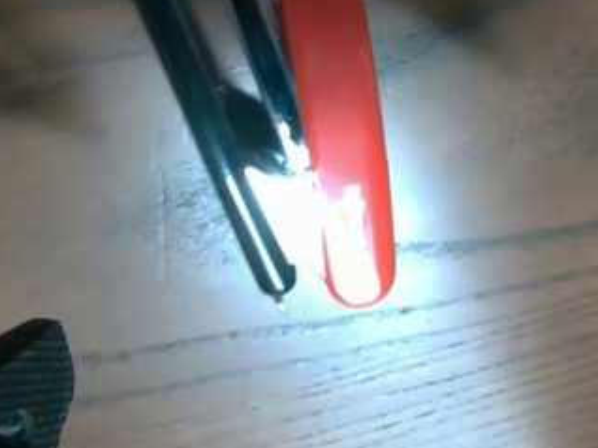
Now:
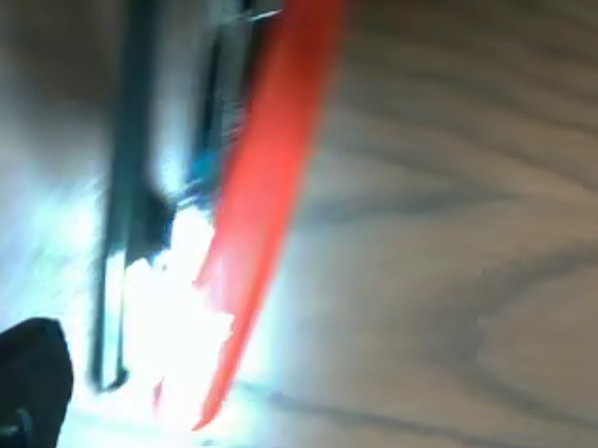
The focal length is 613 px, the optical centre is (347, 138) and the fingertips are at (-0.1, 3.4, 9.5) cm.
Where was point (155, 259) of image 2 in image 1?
[273, 157]
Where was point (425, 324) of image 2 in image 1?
[574, 114]
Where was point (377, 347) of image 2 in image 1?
[531, 157]
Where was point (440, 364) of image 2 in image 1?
out of view
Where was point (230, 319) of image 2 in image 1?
[357, 188]
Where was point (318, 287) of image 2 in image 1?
[447, 117]
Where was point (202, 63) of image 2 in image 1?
out of view
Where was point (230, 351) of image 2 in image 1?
[374, 218]
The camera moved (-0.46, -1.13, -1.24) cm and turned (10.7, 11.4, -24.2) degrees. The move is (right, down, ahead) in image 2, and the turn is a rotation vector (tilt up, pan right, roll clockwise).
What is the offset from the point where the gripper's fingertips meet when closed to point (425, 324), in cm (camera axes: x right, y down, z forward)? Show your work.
Match in image 1: (574, 114)
Lens distortion: small
Corrected for the turn = (574, 114) rotated by (-10.7, -11.4, 24.2) degrees = (417, 293)
Disparity in y = 293 − 324 = -31 px
Pixels from centre = 293 − 138 = 155 px
Depth = (focal length × move down − pixels from centre × move ahead) / disparity = (613 × (-1.13) − 155 × (-1.24)) / (-31) = (-692.69 − (-192.2)) / (-31) = -500.49 / (-31) = 16.1 cm
Right of the camera = (x − centre x) × depth / focal length = (425 − 347) × 16.1 / 613 = 2.0 cm
Down from the camera = (y − centre y) × depth / focal length = (324 − 138) × 16.1 / 613 = 4.9 cm
Offset = (right, down, depth) − fingertips = (2.0, 4.9, 16.1) − (-0.1, 3.4, 9.5) = (2.1, 1.5, 6.6) cm
Between the fingers? no
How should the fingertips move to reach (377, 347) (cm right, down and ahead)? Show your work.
Match in image 1: (531, 157)
Lens distortion: small
Corrected for the turn = (531, 157) rotated by (-10.7, -11.4, 24.2) degrees = (363, 317)
Disparity in y = 317 − 347 = -30 px
Pixels from centre = 317 − 138 = 179 px
Depth = (focal length × move down − pixels from centre × move ahead) / disparity = (613 × (-1.13) − 179 × (-1.24)) / (-30) = (-692.69 − (-221.96)) / (-30) = -470.73 / (-30) = 15.7 cm
Right of the camera = (x − centre x) × depth / focal length = (377 − 347) × 15.7 / 613 = 0.8 cm
Down from the camera = (y − centre y) × depth / focal length = (347 − 138) × 15.7 / 613 = 5.4 cm
Offset = (right, down, depth) − fingertips = (0.8, 5.4, 15.7) − (-0.1, 3.4, 9.5) = (0.9, 2.0, 6.2) cm
Between the fingers? no
